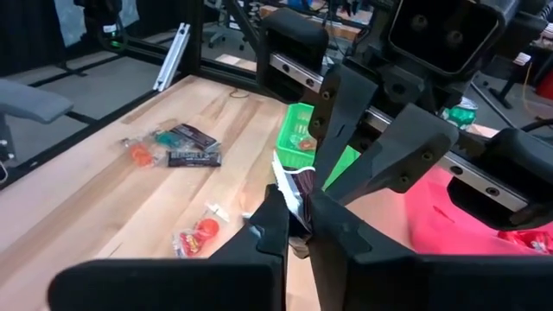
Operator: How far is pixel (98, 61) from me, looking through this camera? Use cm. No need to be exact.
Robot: It's about 259 centimeters away.
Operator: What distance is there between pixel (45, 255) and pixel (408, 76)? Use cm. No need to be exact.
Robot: About 33 centimeters, straight-line.
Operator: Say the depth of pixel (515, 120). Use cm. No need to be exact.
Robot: The depth is 297 centimeters.
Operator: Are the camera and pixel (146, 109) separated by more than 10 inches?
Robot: Yes.
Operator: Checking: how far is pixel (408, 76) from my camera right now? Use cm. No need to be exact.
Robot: The camera is 15 centimeters from pixel (408, 76).
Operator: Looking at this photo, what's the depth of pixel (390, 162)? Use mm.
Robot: Roughly 136 millimeters.
